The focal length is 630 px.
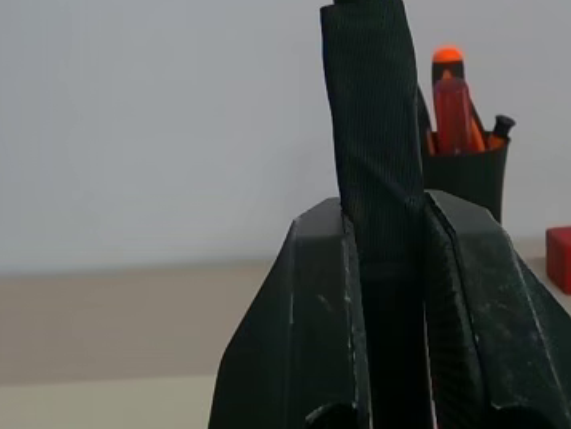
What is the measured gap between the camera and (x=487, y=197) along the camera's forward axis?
0.427m

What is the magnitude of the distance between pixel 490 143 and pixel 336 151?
0.375 m

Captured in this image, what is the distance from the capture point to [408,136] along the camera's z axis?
0.092 metres

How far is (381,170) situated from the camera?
0.091 meters

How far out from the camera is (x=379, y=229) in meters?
0.090

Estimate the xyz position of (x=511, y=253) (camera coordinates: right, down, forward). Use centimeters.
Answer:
(2.7, 0.5, 7.5)

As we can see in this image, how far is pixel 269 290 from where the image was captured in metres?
0.074

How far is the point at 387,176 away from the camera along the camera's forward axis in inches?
3.59

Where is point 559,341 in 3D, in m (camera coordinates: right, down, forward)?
(0.028, 0.013, 0.064)

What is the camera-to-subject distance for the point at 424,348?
0.088m

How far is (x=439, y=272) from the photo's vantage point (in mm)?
78

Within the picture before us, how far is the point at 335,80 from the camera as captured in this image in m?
0.096

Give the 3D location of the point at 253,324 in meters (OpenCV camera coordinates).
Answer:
(-0.003, 0.012, 0.070)
